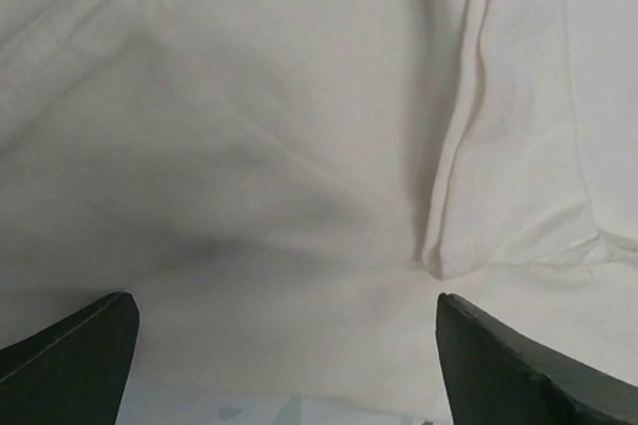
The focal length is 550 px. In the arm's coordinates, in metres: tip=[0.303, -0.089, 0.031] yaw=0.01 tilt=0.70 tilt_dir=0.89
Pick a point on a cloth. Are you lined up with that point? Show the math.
Cloth: at (268, 105)
Going straight down, the gripper lands at: (250, 273)
Gap right in the picture ~ 0.006 m
Gap up in the picture ~ 0.050 m
Picture right, in the arm's axes = (cos(yaw), sin(yaw)) = (cos(0.01), sin(0.01)) = (1.000, 0.010)
Picture up, in the arm's axes = (-sin(yaw), cos(yaw)) = (-0.010, 1.000)
Move = gap right * picture right + gap up * picture up = 0.006 * (1.000, 0.010) + 0.050 * (-0.010, 1.000) = (0.005, 0.050) m
Target = tip + move = (0.303, -0.089) + (0.005, 0.050) = (0.308, -0.039) m
Length of the move = sqrt(0.005**2 + 0.050**2) = 0.050 m
Lined up (within 0.02 m)? 0.050 >= 0.02, so no
